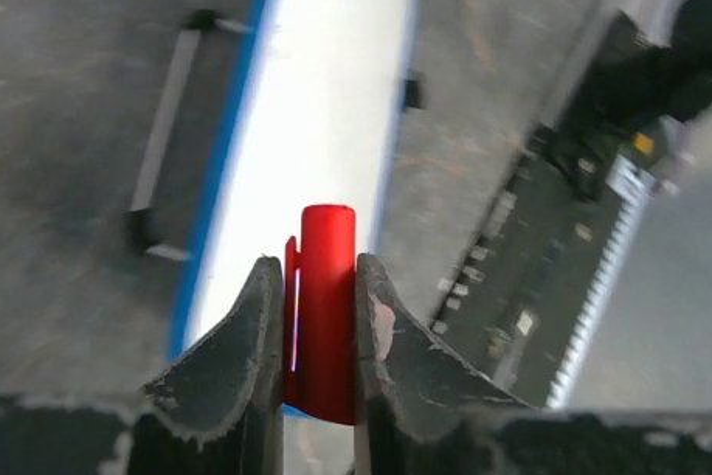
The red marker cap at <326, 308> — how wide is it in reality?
1.1cm
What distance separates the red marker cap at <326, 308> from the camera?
11.1cm
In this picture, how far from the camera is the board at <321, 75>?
31.2cm
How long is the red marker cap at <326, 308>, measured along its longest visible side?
4.1cm
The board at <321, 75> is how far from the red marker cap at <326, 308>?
21.4cm
